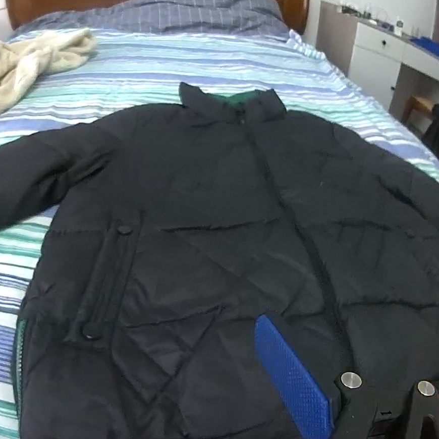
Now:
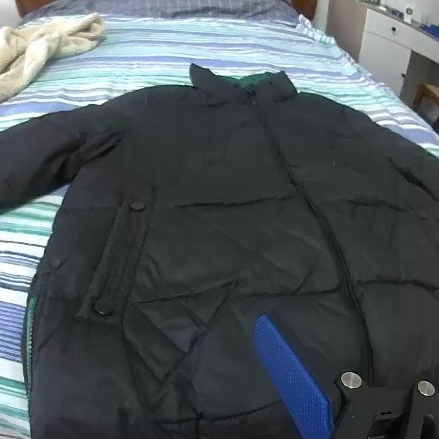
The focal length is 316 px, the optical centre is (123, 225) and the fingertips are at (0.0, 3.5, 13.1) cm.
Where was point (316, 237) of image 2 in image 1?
[302, 261]
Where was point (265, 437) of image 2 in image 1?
out of view
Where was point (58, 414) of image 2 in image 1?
[47, 435]
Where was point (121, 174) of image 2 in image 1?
[110, 197]
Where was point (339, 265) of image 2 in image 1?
[324, 288]
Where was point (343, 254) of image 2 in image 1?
[329, 277]
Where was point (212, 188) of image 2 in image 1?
[200, 212]
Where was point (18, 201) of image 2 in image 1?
[8, 222]
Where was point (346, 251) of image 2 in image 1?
[332, 274]
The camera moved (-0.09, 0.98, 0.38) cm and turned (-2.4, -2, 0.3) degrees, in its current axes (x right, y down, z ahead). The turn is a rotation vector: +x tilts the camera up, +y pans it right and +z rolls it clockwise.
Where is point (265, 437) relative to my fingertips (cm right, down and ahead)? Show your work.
Match in image 1: out of view, so can't triangulate
Depth ≈ 13.9 cm
Right of the camera ≈ 8.3 cm
Down from the camera ≈ 12.4 cm
From the fingertips = (right, down, depth) - fingertips = (8.3, 12.4, 13.9) - (0.0, 3.5, 13.1) = (8.3, 8.9, 0.8) cm
If I closed now, would that point be between the fingertips? no
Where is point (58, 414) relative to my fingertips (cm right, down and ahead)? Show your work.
Match in image 1: (47, 435)
Lens distortion: too large to triangulate
Depth ≈ 15.9 cm
Right of the camera ≈ -3.8 cm
Down from the camera ≈ 11.1 cm
From the fingertips = (right, down, depth) - fingertips = (-3.8, 11.1, 15.9) - (0.0, 3.5, 13.1) = (-3.8, 7.6, 2.8) cm
If I closed now, would that point be between the fingertips? no
